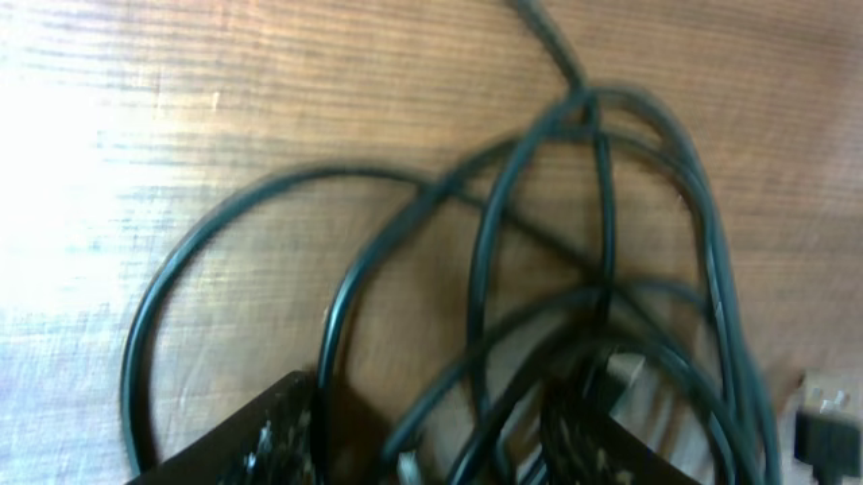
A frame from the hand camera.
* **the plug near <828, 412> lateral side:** Right
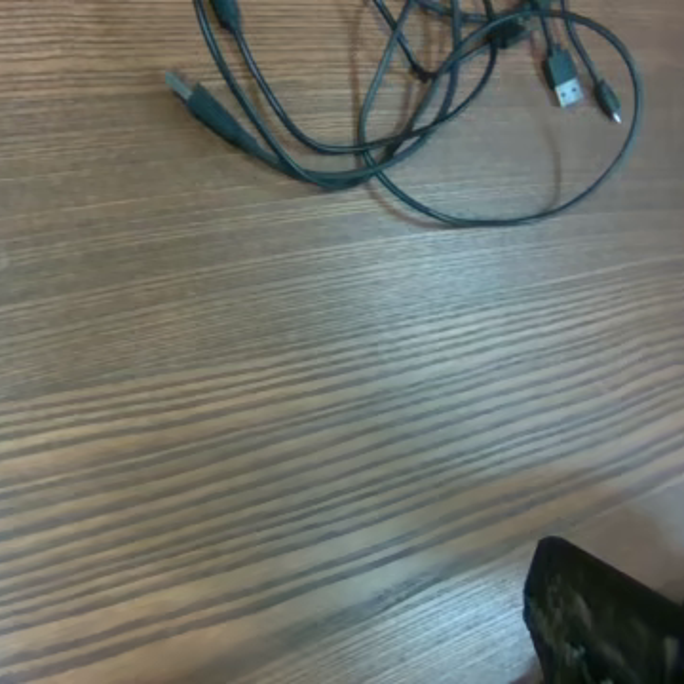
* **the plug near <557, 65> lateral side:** Right
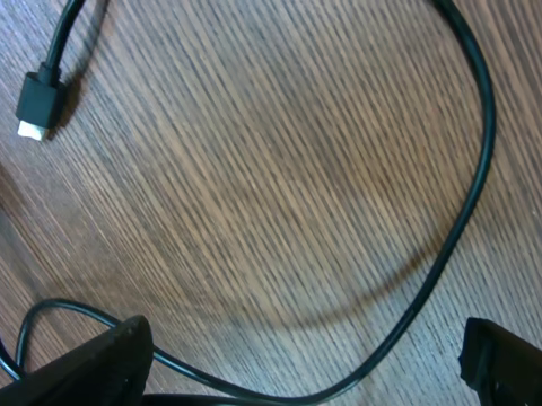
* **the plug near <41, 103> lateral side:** Left
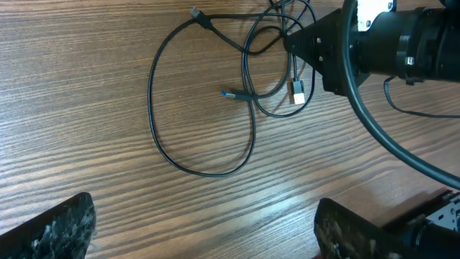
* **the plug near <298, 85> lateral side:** Right
